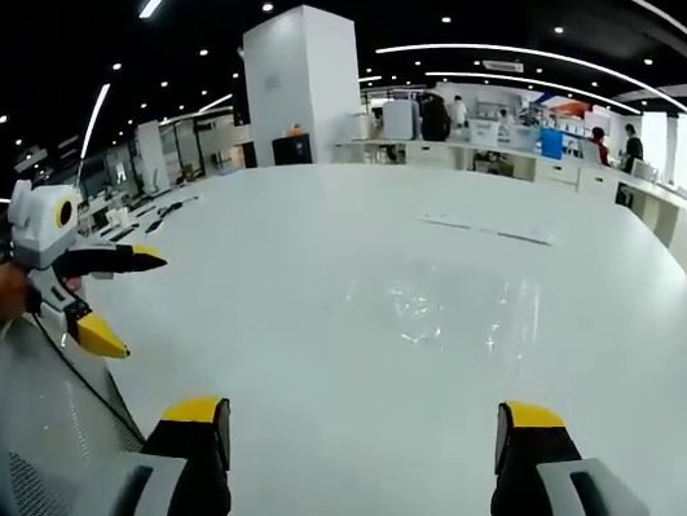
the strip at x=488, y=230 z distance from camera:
49.6 centimetres.
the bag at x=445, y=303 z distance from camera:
31.8 centimetres.
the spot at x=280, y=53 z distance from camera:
226.8 centimetres.
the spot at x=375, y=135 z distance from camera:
252.8 centimetres.
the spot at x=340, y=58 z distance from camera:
248.2 centimetres.
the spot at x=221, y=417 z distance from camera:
8.1 centimetres.
